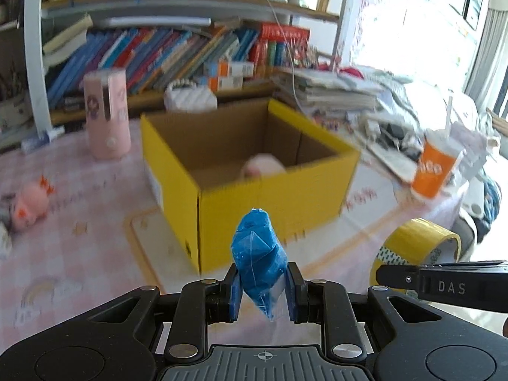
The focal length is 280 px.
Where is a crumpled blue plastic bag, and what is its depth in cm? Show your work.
Position in the image: (260, 256)
Edges: (237, 272), (287, 256)
Size in pixels = sqrt((287 - 237)^2 + (272 - 256)^2) = 52 px
Real size: about 2.4 cm
Distance = focal length * real size / size in pixels = 280 * 2.4 / 52 = 12.9 cm
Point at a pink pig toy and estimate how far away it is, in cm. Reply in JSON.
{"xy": [32, 202], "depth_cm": 30.1}
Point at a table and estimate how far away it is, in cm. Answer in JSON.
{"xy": [78, 250], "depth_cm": 30.3}
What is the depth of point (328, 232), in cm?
40.7
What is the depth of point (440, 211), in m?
0.535
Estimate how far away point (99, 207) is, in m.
0.373
